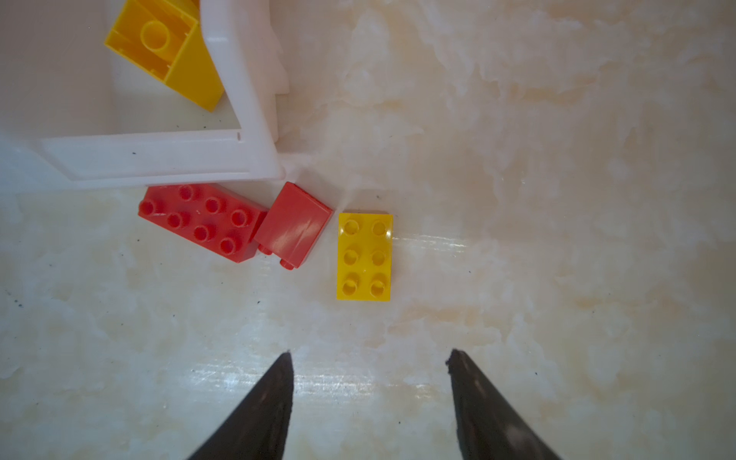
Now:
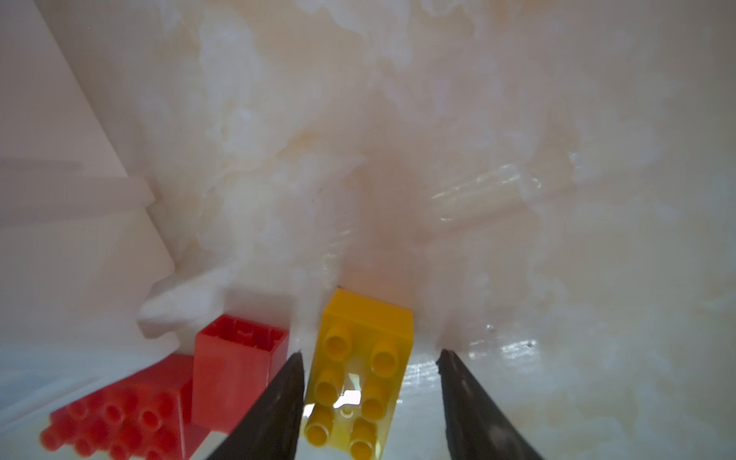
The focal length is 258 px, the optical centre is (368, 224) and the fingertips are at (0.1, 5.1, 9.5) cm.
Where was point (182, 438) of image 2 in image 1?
[245, 245]
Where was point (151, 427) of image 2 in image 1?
[235, 224]
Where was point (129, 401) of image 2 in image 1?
[225, 203]
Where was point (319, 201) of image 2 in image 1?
[387, 142]
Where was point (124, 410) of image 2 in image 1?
[220, 207]
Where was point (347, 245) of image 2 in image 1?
[393, 174]
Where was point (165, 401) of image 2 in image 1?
[248, 214]
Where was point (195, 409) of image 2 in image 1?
[260, 231]
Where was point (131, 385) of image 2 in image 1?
[229, 194]
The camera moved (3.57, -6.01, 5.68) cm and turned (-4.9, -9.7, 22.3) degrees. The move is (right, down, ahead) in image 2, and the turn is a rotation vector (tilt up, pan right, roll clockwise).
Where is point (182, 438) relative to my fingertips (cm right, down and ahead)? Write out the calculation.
In image 1: (245, 245)
Lens distortion: small
Without the rotation = (245, 245) rotated by (4.9, 9.7, -22.3) degrees = (307, 257)
Disparity in y = 257 - 438 = -181 px
Pixels from centre = 257 - 224 = 33 px
Depth = (focal length * move down - pixels from centre * move ahead) / disparity = (258 * (-6.01) - 33 * 5.68) / (-181) = (-1550.58 - 187.44) / (-181) = -1738.02 / (-181) = 9.6 cm
Right of the camera ~ -7.0 cm
Down from the camera ~ 7.5 cm
Offset = (right, down, depth) - fingertips = (-7.0, 7.5, 9.6) - (0.1, 5.1, 9.5) = (-7.1, 2.4, 0.1) cm
Between the fingers? no
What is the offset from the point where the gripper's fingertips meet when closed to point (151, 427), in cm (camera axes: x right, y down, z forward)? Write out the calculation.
In image 1: (235, 224)
Lens distortion: small
Without the rotation = (235, 224) rotated by (4.9, 9.7, -22.3) degrees = (291, 242)
Disparity in y = 242 - 427 = -185 px
Pixels from centre = 242 - 224 = 18 px
Depth = (focal length * move down - pixels from centre * move ahead) / disparity = (258 * (-6.01) - 18 * 5.68) / (-185) = (-1550.58 - 102.24) / (-185) = -1652.82 / (-185) = 8.9 cm
Right of the camera ~ -7.5 cm
Down from the camera ~ 6.6 cm
Offset = (right, down, depth) - fingertips = (-7.5, 6.6, 8.9) - (0.1, 5.1, 9.5) = (-7.6, 1.5, -0.6) cm
Between the fingers? no
